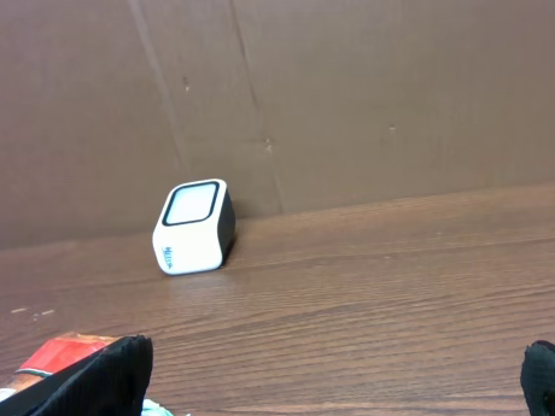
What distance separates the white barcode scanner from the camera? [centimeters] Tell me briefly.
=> That's 50.5 cm.
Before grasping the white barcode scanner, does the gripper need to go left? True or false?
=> true
